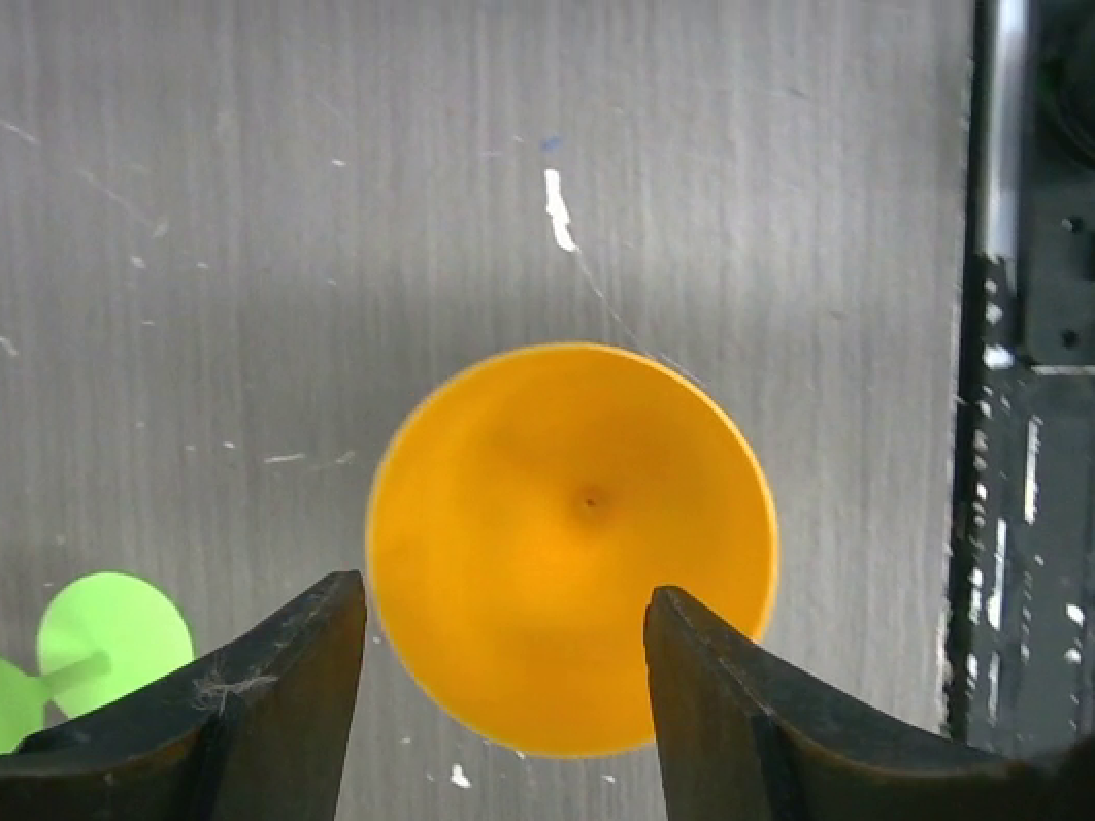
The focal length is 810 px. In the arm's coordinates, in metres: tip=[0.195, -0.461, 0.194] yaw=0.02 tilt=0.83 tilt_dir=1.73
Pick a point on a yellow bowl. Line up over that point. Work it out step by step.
Yellow bowl: at (566, 479)
Where the gripper would land: (544, 546)
Offset right in the picture ≈ 0.005 m
Offset up in the picture ≈ 0.018 m
Picture right, in the arm's axes = (cos(yaw), sin(yaw)) = (cos(0.02), sin(0.02)) = (1.000, 0.020)
Picture up, in the arm's axes = (-sin(yaw), cos(yaw)) = (-0.020, 1.000)
Move = offset right * picture right + offset up * picture up = 0.005 * (1.000, 0.020) + 0.018 * (-0.020, 1.000) = (0.005, 0.018) m
Goal = tip + move = (0.195, -0.461) + (0.005, 0.018) = (0.200, -0.443) m
Distance to move = sqrt(0.005^2 + 0.018^2) = 0.019 m
Already lined up (within 0.02 m)? 0.019 < 0.02, so yes
